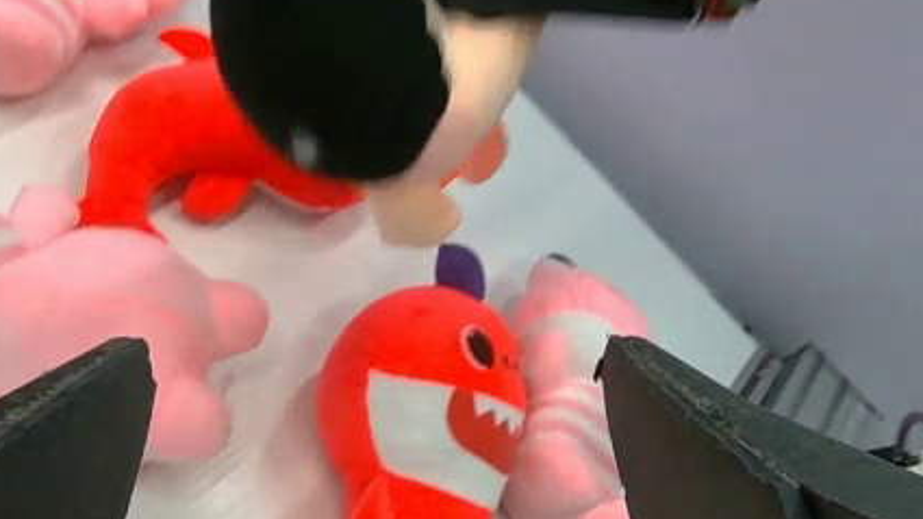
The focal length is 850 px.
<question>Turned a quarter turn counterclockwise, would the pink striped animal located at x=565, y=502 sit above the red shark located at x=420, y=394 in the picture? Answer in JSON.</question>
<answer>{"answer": "yes"}</answer>
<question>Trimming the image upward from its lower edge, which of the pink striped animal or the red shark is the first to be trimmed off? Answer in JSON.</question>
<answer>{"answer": "the pink striped animal"}</answer>
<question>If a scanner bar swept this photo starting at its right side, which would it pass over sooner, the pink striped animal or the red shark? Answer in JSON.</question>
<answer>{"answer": "the pink striped animal"}</answer>
